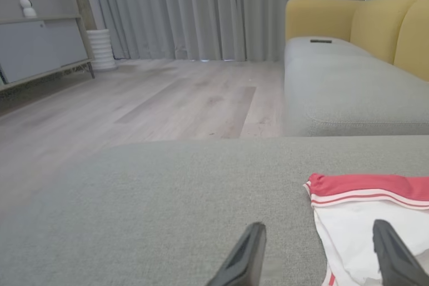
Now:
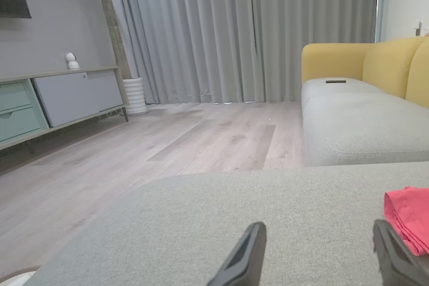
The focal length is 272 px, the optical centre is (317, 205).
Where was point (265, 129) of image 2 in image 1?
[245, 91]
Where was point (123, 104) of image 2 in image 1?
[88, 58]
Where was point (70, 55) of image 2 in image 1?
[24, 0]
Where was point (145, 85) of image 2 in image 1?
[113, 37]
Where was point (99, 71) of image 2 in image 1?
[59, 20]
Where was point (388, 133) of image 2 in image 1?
[371, 102]
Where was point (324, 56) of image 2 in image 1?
[310, 13]
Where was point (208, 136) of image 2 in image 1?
[182, 97]
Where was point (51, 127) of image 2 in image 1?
[6, 83]
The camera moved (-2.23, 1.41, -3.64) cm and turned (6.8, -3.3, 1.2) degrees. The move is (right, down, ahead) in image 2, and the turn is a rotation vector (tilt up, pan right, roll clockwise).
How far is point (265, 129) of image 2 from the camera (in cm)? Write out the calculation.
In image 1: (245, 91)
Lens distortion: small
Corrected for the turn = (245, 91) rotated by (-6.8, 3.3, -1.2) degrees = (262, 130)
Shift in x = 262 − 265 = -3 px, too small to triangulate
Depth by eye ≈ 231.8 cm
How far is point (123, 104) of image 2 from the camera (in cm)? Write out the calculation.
In image 1: (88, 58)
Lens distortion: too large to triangulate
Depth by eye ≈ 259.2 cm
